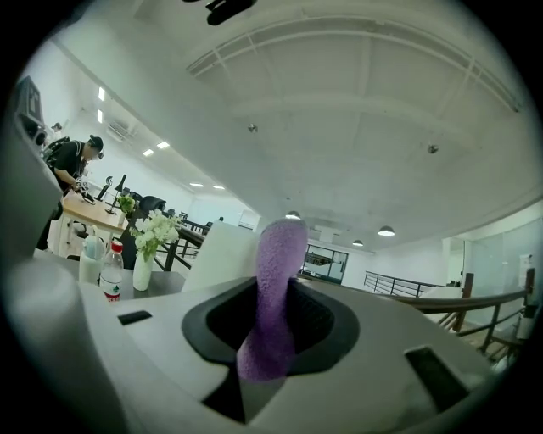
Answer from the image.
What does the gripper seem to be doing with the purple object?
It seems to be gripping or picking up the purple object.
Given 7ft, is the point at (281, 144) nearer the camera than that?
No.
Compute the depth of the point at (349, 148) in camera coordinates. Measure in feet. Digits only.
8.0
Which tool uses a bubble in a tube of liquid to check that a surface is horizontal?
A spirit level
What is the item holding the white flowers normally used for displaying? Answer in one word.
Flowers
What depth would a depth sensor at the camera report for the point at (275, 256) in feet? Digits only.
0.3
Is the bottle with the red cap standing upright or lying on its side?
The bottle is standing upright.
By how much does the camera's distance to the point at (214, 156) exceed its distance to the shade seen at (221, 256) in feet? Digits only.
8.0
